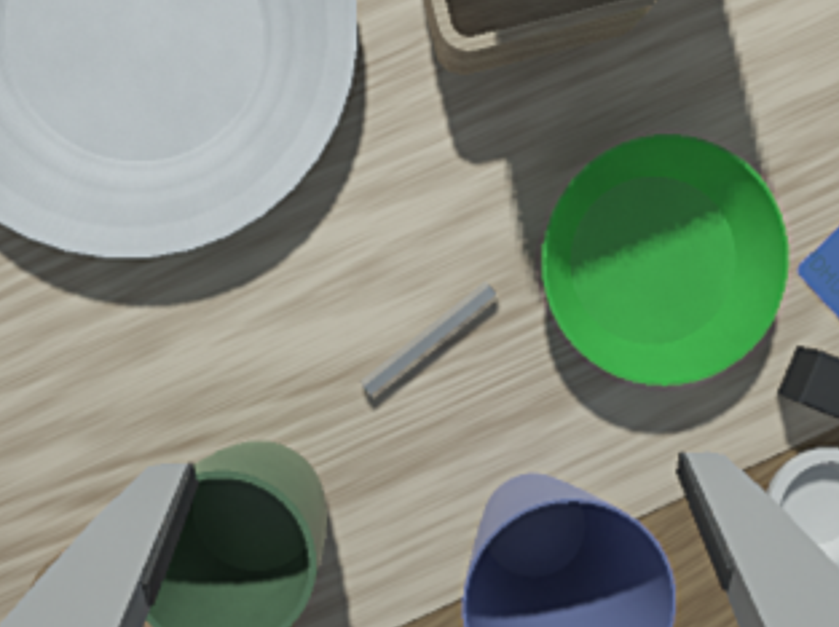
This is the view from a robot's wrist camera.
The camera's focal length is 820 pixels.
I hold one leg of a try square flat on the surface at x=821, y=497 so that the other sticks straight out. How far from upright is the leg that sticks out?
0°
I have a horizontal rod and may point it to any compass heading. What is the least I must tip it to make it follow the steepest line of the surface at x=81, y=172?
24°
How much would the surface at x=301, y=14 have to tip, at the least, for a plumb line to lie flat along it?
65°
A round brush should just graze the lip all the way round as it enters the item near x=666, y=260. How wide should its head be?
9.5 cm
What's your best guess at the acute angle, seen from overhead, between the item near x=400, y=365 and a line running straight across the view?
39°
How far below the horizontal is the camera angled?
87°
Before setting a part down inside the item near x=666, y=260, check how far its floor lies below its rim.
1.8 cm
